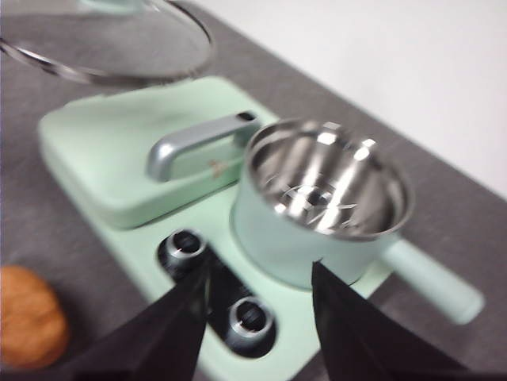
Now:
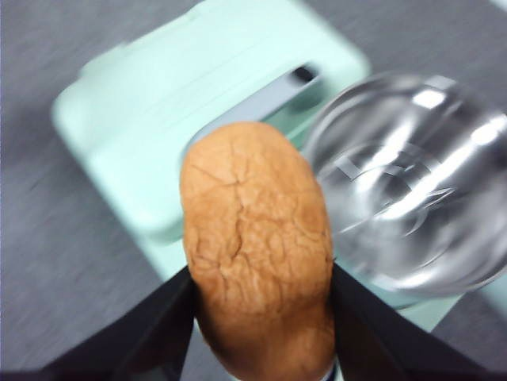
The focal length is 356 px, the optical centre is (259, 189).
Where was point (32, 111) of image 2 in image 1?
[3, 144]
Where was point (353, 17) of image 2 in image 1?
[278, 118]
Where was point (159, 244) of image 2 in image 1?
[120, 231]
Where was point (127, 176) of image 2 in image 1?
[100, 172]
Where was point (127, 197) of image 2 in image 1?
[98, 186]
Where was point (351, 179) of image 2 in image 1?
[278, 191]
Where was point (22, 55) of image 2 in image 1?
[2, 105]
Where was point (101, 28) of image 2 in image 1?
[77, 98]
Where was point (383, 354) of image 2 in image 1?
on the gripper
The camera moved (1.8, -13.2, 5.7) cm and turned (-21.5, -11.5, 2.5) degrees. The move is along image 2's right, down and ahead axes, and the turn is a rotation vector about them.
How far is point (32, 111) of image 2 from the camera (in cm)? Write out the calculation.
Match in image 1: (3, 144)
Lens distortion: small
Corrected for the turn = (3, 144) rotated by (21.5, 11.5, -2.5) degrees = (73, 19)
Parallax in y = 19 − 111 = -92 px
Pixels from centre = 19 − 189 = -170 px
Depth = (focal length × move down − pixels from centre × move ahead) / parallax = (356 × (-13.2) − (-170) × 5.7) / (-92) = (-4699.2 − (-969)) / (-92) = -3730.2 / (-92) = 40.5 cm
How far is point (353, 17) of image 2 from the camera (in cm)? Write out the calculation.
Match in image 1: (278, 118)
Lens distortion: small
Corrected for the turn = (278, 118) rotated by (21.5, 11.5, -2.5) degrees = (355, -49)
Parallax in y = -49 − 17 = -66 px
Pixels from centre = -49 − 189 = -238 px
Depth = (focal length × move down − pixels from centre × move ahead) / parallax = (356 × (-13.2) − (-238) × 5.7) / (-66) = (-4699.2 − (-1356.6)) / (-66) = -3342.6 / (-66) = 50.6 cm
